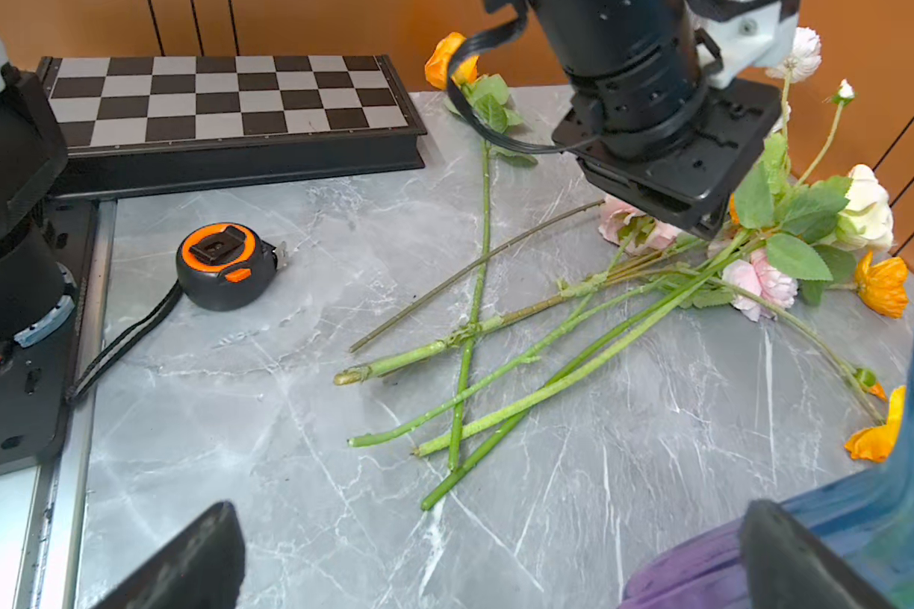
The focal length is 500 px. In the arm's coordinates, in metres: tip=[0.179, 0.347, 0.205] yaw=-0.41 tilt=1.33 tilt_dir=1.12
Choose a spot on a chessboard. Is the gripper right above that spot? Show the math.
Chessboard: pixel (167, 124)
Spot straight below the gripper: below the picture
Error right in the picture: about -0.243 m
Error up in the picture: about 0.339 m
Picture right, in the arm's axes = (cos(yaw), sin(yaw)) = (cos(-0.41), sin(-0.41)) = (0.917, -0.399)
Picture up, in the arm's axes = (-sin(yaw), cos(yaw)) = (0.399, 0.917)
Move = error right * picture right + error up * picture up = -0.243 * (0.917, -0.399) + 0.339 * (0.399, 0.917) = (-0.088, 0.408) m
Target = tip + move = (0.179, 0.347) + (-0.088, 0.408) = (0.091, 0.755) m
Length of the move = sqrt((-0.088)^2 + 0.408^2) = 0.417 m
Lined up (within 0.02 m)? 0.417 >= 0.02, so no
